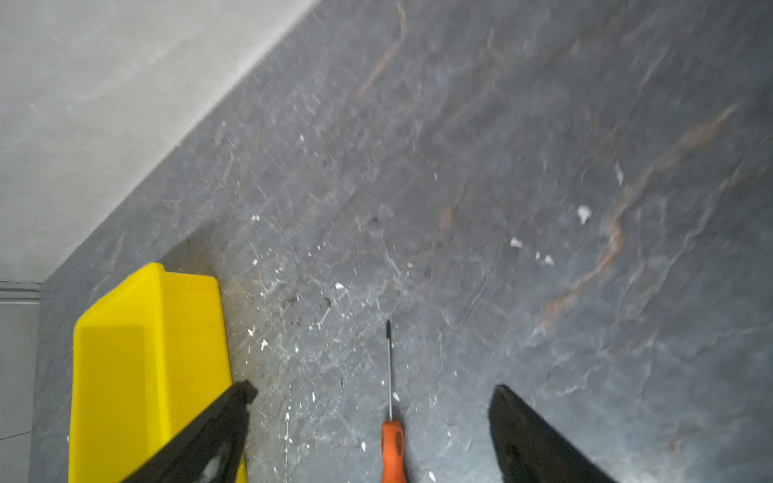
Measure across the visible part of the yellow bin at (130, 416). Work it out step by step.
True span ≈ 19.0 cm
Edge pixels: (73, 371), (230, 378)
Apparent span = √((230 − 73)² + (378 − 371)²) = 157 px
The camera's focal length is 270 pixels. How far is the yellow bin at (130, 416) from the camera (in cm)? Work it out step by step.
Depth = focal length × true span / apparent span = 270 × 19.0 / 157 = 32.7 cm
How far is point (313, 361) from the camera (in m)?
0.269
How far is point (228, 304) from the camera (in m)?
0.336
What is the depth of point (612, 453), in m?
0.166
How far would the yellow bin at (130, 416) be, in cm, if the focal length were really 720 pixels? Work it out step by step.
Depth = focal length × true span / apparent span = 720 × 19.0 / 157 = 87.1 cm
